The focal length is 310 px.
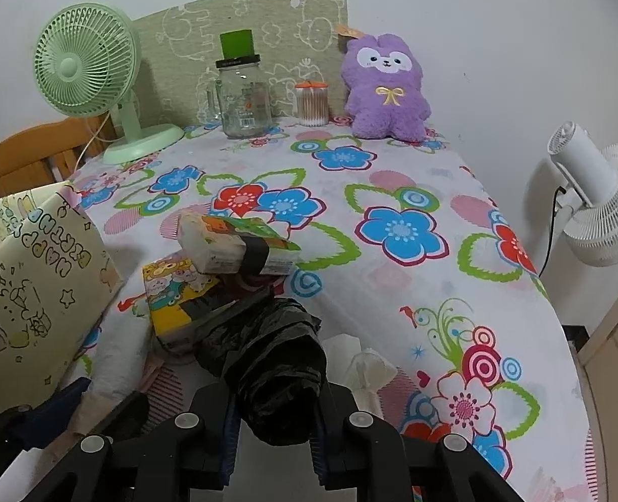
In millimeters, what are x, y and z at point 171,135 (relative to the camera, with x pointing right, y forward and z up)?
(-254, 524, 228)

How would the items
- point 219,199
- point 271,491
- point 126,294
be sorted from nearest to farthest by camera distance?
1. point 271,491
2. point 126,294
3. point 219,199

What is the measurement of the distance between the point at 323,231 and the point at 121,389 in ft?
0.636

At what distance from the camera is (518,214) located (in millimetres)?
654

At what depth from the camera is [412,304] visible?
19.6cm

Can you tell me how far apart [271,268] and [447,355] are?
126 millimetres

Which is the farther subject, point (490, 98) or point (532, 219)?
point (532, 219)

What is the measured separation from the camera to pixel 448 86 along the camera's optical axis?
51.3 cm

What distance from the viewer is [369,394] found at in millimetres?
126

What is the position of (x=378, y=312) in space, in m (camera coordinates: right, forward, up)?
(0.045, 0.192, -0.038)

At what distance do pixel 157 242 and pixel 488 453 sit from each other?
301 millimetres

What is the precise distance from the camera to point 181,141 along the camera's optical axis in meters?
0.524

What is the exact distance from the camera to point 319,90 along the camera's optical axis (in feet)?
1.581

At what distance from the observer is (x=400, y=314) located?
190mm

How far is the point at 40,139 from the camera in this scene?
22.92 inches

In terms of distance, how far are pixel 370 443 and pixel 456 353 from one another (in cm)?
12.3

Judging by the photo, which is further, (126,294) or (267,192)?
(267,192)
